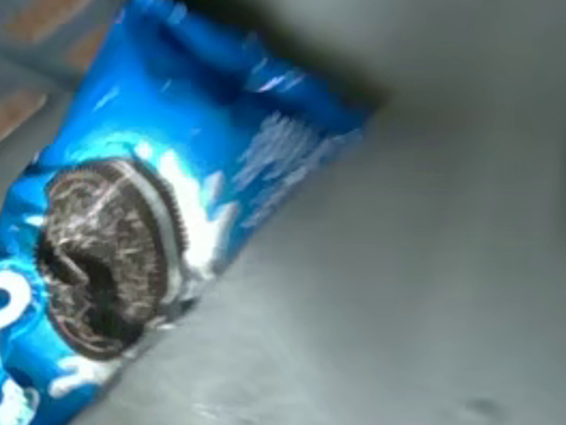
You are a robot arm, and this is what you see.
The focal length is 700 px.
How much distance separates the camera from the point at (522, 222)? around 16.2 cm
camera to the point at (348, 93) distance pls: around 16.7 cm
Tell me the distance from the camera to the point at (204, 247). around 14.9 cm
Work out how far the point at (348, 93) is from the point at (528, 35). around 3.7 cm
